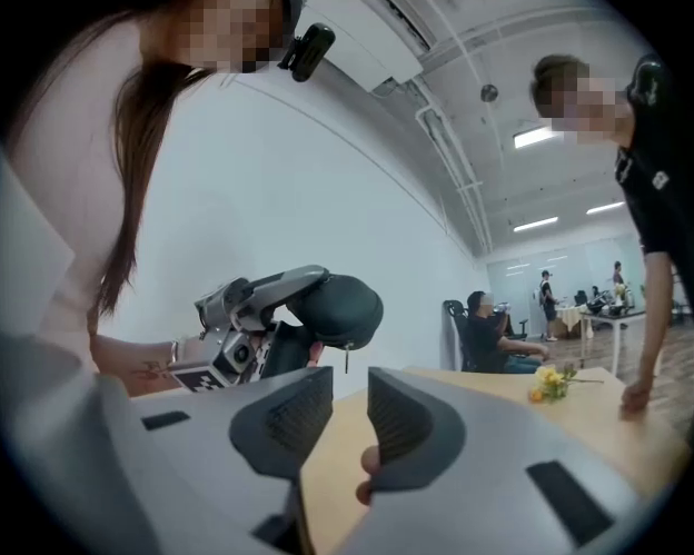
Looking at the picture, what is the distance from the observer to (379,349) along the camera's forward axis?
0.76 m

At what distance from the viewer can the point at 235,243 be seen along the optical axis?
443 millimetres

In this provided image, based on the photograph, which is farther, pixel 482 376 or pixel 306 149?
pixel 306 149

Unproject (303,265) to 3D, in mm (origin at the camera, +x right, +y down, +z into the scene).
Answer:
(-156, -44, 586)

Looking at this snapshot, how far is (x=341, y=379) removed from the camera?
58.5 centimetres

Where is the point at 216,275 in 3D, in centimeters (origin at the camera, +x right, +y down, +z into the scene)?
(-35.6, -0.9, 39.4)

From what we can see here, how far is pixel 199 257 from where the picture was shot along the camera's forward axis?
1.212 feet

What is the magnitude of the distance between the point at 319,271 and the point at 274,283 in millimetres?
46

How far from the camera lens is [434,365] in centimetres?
113.0

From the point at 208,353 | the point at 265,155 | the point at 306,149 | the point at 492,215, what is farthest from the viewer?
the point at 492,215

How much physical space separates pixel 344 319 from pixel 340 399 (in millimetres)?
587

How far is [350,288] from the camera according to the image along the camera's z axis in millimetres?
155

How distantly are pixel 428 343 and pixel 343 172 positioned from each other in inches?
49.58

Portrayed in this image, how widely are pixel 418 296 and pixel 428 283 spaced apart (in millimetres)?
249

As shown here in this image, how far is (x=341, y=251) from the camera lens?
0.72 meters

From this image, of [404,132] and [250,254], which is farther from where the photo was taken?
[404,132]

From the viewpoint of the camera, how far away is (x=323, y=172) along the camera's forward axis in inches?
29.09

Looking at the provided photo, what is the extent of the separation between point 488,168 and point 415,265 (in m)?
3.01

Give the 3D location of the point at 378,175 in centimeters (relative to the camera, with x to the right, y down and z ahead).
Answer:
(22.5, -74.2, 110.2)

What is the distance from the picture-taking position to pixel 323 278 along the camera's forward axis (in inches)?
6.29

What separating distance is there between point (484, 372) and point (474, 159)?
3.22 m

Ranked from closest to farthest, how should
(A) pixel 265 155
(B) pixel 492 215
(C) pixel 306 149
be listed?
(A) pixel 265 155, (C) pixel 306 149, (B) pixel 492 215

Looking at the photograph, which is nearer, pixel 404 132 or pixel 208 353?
pixel 208 353
